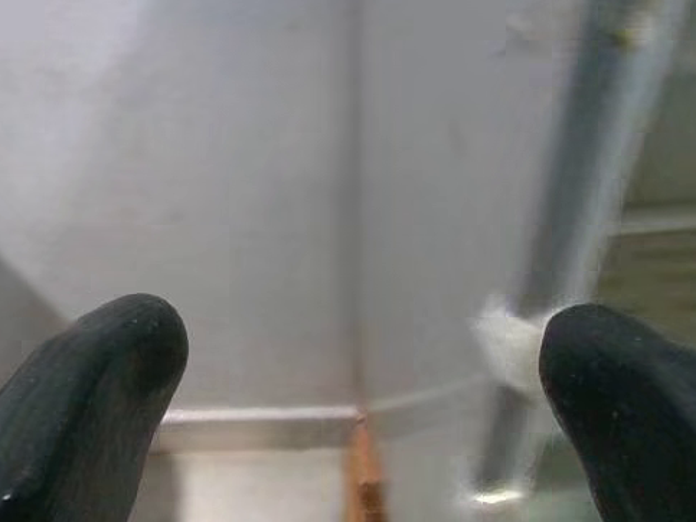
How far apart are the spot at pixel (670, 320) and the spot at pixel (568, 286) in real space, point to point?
0.331 metres
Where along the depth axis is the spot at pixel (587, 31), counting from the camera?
0.172 metres
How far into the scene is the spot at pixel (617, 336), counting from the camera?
0.081 metres
